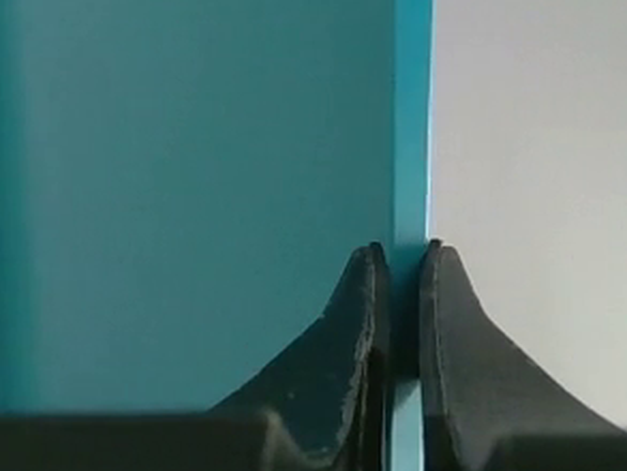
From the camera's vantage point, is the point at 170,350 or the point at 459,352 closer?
the point at 459,352

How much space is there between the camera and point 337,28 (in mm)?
175

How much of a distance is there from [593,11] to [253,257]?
664 millimetres

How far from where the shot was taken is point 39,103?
10.54 inches

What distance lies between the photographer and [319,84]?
0.592 feet

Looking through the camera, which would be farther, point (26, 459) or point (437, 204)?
point (437, 204)

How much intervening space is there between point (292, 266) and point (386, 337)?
0.09 meters

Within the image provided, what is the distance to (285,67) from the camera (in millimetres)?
188

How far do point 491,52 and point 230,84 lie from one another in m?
0.58

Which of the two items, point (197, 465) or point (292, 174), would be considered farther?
point (292, 174)

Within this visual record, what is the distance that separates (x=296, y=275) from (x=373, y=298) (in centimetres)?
7.5

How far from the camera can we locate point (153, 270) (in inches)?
9.27

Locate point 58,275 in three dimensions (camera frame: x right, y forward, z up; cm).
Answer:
(-7.8, 27.3, -1.2)

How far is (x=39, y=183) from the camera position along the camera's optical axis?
27.3cm

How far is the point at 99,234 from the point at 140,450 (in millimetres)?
223

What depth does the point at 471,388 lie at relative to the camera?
8.6cm

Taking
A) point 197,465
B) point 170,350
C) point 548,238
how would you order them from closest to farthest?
point 197,465
point 170,350
point 548,238

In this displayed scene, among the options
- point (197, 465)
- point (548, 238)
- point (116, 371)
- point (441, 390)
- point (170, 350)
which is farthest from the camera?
point (548, 238)

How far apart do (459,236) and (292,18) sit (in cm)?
62.2

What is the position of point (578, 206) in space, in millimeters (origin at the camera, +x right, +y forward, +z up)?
(270, 832, 29)

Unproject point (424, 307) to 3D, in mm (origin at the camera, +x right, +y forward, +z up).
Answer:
(15, 115, -10)

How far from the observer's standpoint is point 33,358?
29.1 centimetres

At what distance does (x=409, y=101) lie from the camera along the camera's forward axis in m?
0.14
